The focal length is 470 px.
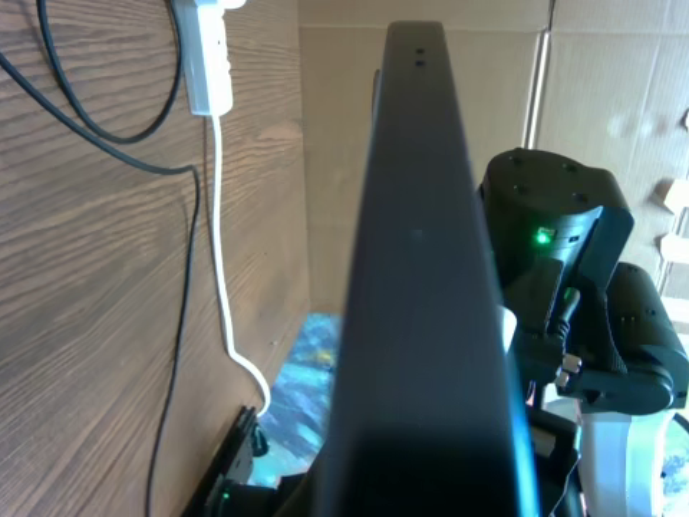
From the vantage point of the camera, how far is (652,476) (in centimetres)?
31.0

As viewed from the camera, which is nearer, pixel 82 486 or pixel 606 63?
pixel 82 486

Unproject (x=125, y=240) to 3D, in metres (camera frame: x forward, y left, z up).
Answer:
(0.406, 0.184, 0.015)

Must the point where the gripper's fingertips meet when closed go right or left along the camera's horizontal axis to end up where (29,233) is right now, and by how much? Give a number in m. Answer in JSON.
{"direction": "left", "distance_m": 0.205}

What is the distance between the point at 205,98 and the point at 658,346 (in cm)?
45.1

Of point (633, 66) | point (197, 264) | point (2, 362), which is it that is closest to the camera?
point (2, 362)

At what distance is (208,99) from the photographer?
48.8 centimetres

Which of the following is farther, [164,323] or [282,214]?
[282,214]

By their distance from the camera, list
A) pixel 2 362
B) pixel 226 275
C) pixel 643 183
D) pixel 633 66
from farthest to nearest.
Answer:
pixel 643 183 → pixel 633 66 → pixel 226 275 → pixel 2 362

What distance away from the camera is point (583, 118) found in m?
0.837

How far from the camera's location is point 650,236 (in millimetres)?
895

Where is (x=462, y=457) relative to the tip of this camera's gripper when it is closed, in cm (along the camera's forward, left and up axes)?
(-5.2, -0.5, 1.5)

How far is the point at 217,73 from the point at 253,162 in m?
0.194

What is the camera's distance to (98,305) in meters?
0.377

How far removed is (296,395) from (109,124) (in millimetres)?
924

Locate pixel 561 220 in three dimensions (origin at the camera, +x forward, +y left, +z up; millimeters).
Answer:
(199, -96, 17)

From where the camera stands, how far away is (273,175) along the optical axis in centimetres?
77.1

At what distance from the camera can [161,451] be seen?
0.481 m

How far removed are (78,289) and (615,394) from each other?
0.363 metres

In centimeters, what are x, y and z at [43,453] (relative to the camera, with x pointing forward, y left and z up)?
(33.1, 20.5, -13.3)

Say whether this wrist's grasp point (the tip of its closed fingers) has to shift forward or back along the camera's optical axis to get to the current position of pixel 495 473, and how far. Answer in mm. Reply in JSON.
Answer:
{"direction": "back", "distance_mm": 53}

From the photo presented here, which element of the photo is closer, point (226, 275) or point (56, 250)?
point (56, 250)

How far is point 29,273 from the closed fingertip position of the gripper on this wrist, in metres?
0.299

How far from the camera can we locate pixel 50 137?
32.2 cm

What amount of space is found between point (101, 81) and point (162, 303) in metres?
0.206

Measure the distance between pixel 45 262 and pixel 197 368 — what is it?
25.8 centimetres

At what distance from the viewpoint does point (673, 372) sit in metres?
0.245
